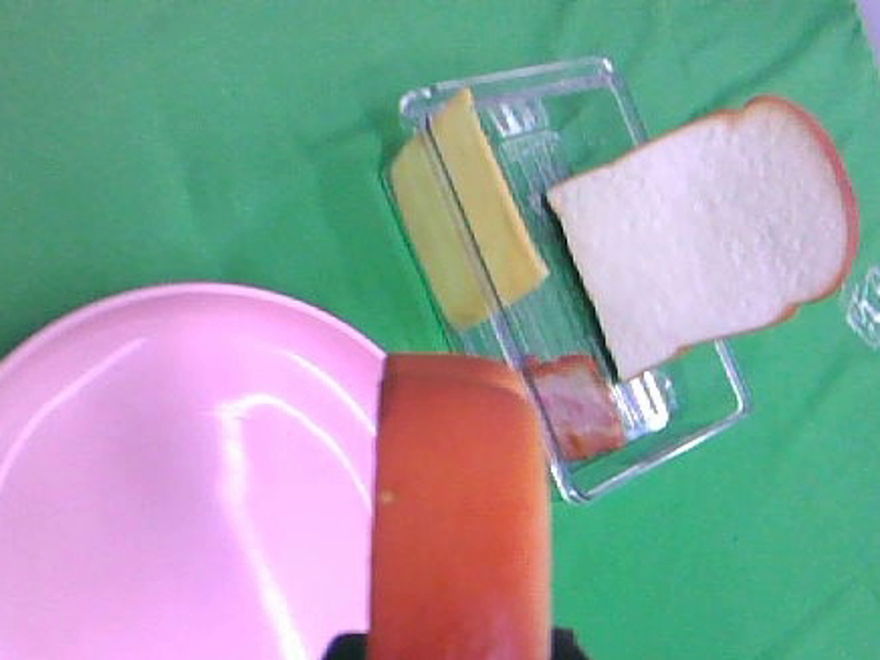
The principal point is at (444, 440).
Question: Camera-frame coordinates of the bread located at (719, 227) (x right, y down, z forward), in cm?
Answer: (12.9, -10.0, 46.8)

